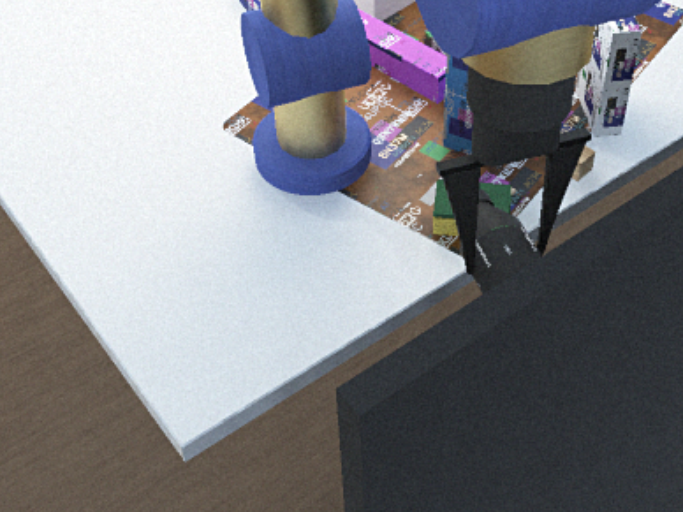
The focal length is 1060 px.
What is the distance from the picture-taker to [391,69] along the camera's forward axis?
4.594ft

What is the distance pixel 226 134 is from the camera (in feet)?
4.430

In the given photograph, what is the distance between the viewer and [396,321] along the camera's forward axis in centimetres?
116.5

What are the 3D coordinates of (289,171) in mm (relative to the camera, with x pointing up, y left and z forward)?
(99, 60, 1253)

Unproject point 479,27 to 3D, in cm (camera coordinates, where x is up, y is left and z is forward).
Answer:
(11.7, -7.0, 53.3)

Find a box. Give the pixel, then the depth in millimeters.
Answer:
(405, 58), 1367 millimeters

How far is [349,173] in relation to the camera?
4.142ft

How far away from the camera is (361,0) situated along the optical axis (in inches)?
58.15

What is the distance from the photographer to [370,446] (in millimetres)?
554

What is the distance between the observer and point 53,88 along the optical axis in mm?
1419

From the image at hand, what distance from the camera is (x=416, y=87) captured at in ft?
4.543
